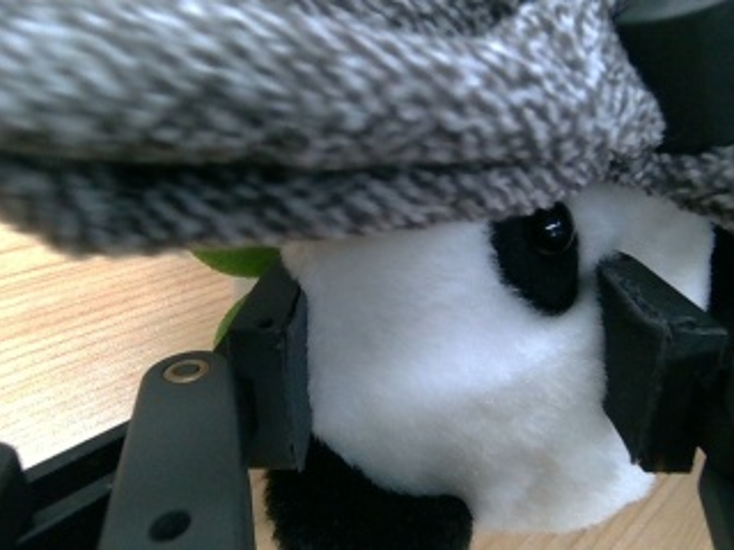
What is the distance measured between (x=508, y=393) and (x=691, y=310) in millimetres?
36

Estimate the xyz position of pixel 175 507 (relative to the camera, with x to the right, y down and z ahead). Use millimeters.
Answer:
(-22, 27, 60)

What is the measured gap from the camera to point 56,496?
0.078 meters

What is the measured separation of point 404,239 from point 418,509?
0.057m

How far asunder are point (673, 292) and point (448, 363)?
1.73 inches

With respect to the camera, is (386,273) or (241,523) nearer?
(241,523)

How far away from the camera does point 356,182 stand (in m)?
0.049

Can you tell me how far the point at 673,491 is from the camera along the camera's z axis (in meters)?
0.160

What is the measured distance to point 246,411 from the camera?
0.087 m

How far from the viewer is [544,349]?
0.315 feet

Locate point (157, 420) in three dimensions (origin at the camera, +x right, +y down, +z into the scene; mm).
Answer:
(-30, 21, 75)

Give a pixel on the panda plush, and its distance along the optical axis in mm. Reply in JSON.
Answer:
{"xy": [453, 379], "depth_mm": 94}

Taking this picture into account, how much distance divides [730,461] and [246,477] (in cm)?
7.4

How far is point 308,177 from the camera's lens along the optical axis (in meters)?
0.048

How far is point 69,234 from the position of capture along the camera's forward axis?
45 millimetres

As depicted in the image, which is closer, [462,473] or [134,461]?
[134,461]

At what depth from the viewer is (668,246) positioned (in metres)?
0.102

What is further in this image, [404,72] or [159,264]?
[159,264]
